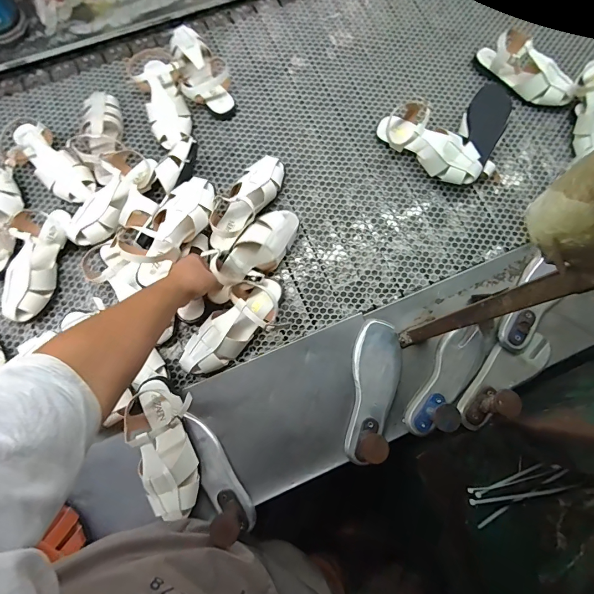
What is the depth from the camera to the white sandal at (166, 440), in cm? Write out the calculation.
Opposite edges: (154, 377), (170, 520)
True span parallel to the image plane ≈ 24.6 cm
Span in pixels = √((170 - 154)² + (520 - 377)²) = 144 px
Focal length ≈ 370 px
Depth = focal length · true span / span in pixels = 370 · 24.6 / 144 = 63.2 cm
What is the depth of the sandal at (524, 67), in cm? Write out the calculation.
Opposite edges: (496, 41), (570, 101)
True span parallel to the image plane ≈ 22.7 cm
Span in pixels = √((570 - 496)² + (101 - 41)²) = 95 px
Depth = focal length · true span / span in pixels = 370 · 22.7 / 95 = 88.4 cm
